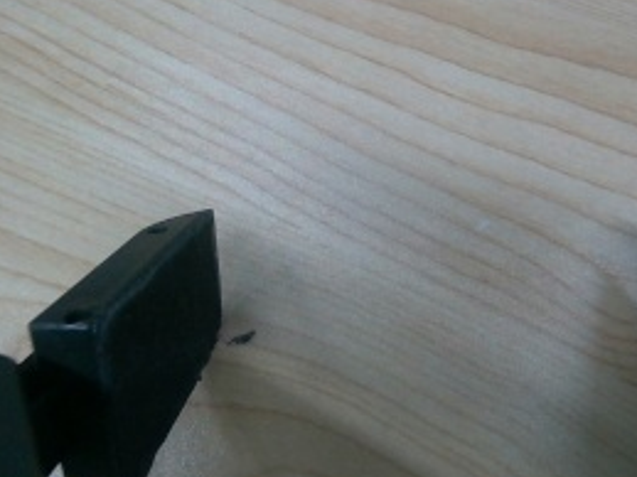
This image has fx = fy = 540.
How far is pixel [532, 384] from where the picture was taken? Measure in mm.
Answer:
93mm
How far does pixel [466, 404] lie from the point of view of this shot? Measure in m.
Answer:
0.094m
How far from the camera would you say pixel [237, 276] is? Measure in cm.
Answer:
10.9cm
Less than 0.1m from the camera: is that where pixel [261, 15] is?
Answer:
no
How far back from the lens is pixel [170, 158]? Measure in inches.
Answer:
4.8in
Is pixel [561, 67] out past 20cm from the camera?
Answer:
no
